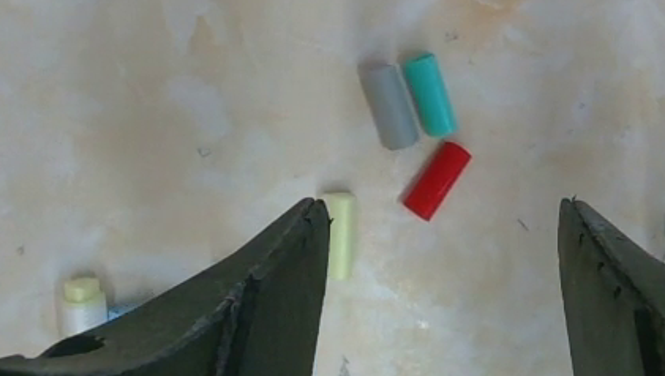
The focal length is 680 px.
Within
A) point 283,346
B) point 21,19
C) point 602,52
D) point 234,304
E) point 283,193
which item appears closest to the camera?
point 234,304

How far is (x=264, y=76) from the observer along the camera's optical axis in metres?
0.245

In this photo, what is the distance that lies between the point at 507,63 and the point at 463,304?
0.322ft

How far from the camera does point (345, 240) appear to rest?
250 millimetres

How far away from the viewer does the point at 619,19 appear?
0.895 ft

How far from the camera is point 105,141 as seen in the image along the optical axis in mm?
238

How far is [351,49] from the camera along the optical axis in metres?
0.250

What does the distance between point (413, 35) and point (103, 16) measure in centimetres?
10.7

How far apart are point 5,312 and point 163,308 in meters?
0.169

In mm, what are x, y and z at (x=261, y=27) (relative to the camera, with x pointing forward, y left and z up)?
(243, 24, 57)

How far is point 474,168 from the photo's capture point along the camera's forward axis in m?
0.268

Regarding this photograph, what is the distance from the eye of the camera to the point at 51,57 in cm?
23.1

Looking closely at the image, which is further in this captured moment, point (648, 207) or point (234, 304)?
point (648, 207)

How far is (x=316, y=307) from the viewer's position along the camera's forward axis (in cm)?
13.9

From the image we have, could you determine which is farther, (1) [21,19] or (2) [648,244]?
(2) [648,244]

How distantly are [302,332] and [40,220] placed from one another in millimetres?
143

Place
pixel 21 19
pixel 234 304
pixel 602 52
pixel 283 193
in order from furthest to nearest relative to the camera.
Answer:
1. pixel 602 52
2. pixel 283 193
3. pixel 21 19
4. pixel 234 304

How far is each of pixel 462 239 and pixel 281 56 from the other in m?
0.100

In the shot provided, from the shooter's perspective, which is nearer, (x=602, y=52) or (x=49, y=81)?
(x=49, y=81)

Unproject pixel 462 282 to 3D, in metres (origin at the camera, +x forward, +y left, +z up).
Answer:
(0.273, -0.052, -0.038)

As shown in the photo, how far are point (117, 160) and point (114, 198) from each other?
13 mm

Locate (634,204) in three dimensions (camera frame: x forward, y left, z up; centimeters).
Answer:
(28.7, -13.3, -0.8)

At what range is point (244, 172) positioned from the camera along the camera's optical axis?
0.817ft
